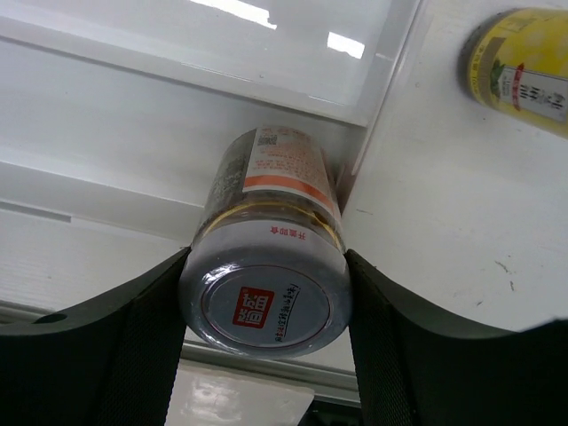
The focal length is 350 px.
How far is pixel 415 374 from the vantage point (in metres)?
0.067

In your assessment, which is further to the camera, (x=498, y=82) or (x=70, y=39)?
(x=70, y=39)

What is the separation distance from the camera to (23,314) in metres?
0.282

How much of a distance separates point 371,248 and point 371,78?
0.373 ft

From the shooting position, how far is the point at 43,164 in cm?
20.6

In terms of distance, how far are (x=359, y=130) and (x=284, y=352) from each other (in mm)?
123

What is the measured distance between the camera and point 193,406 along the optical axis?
0.336 meters

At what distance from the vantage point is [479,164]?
0.207m

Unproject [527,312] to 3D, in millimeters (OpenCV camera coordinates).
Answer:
(191, 74, 269)

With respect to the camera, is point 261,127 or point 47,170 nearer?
point 261,127

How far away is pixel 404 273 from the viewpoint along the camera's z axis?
25.1 cm

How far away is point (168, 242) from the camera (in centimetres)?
24.1

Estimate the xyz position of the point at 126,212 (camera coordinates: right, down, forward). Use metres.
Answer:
(-0.101, -0.004, 0.221)

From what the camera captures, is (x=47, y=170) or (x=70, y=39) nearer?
(x=70, y=39)

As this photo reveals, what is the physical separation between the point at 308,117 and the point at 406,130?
0.189 feet

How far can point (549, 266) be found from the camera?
245 millimetres

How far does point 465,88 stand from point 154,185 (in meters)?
0.184

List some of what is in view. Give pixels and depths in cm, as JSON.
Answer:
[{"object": "held jar", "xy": [271, 266], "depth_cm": 10.8}]
